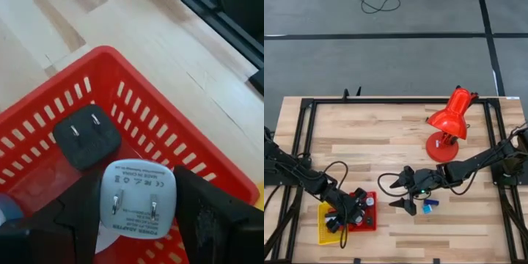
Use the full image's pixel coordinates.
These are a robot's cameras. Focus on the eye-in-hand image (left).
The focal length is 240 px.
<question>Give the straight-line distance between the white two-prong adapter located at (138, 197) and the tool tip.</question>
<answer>1.8 centimetres</answer>
